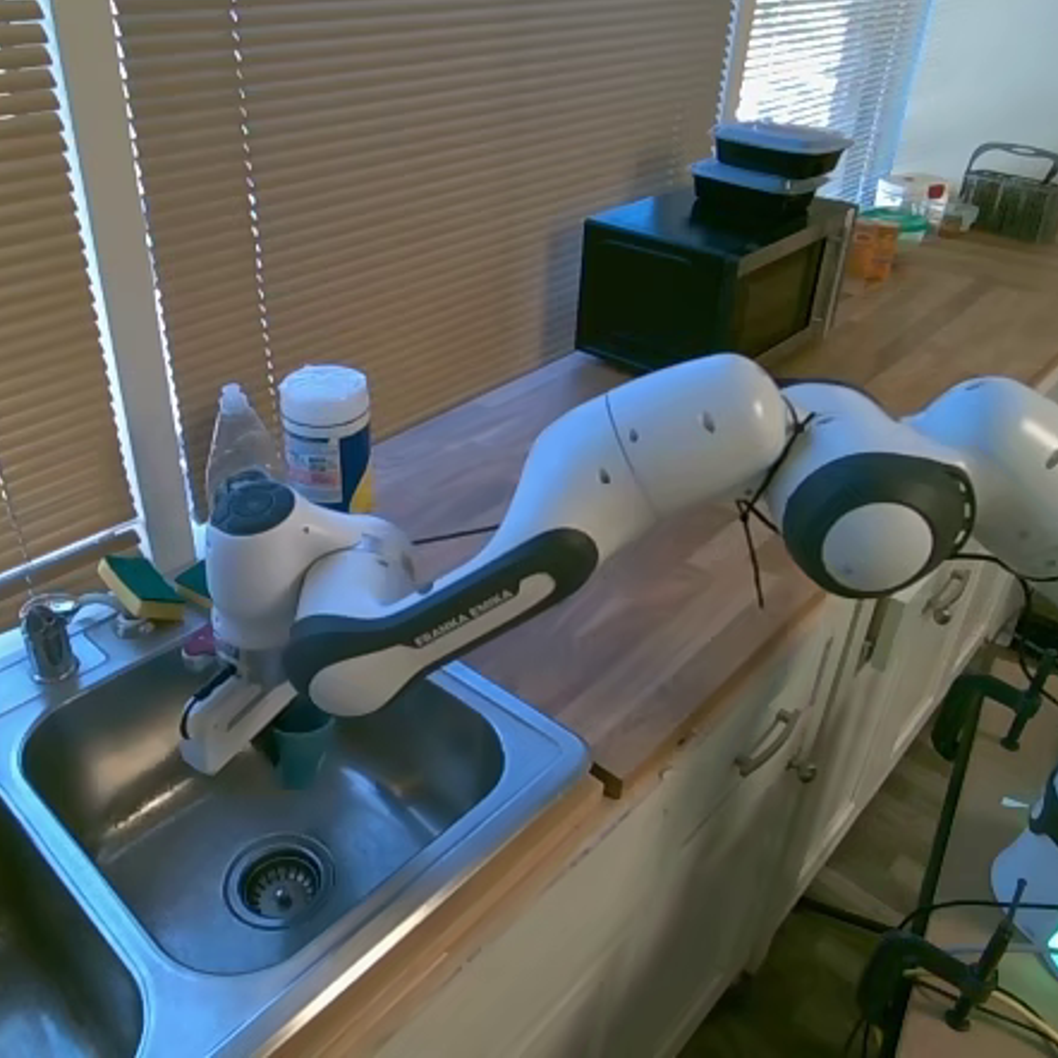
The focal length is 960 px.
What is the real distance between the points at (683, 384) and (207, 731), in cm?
49.4
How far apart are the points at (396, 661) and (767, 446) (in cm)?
31.0
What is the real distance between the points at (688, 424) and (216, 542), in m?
0.38
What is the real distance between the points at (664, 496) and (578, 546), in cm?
7.1
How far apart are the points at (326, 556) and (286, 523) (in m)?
0.05
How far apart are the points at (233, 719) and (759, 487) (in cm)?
49.6
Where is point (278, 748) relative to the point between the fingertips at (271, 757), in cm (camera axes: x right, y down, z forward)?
1.0, -1.5, -1.9
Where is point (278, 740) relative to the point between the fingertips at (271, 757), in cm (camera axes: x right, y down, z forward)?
1.1, -2.4, -2.6
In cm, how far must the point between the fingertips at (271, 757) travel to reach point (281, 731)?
4.8
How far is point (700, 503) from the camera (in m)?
0.70
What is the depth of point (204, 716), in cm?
83.9
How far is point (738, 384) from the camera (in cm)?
67.0
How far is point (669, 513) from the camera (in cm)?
70.1
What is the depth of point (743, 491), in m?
0.72
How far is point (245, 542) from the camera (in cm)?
76.6
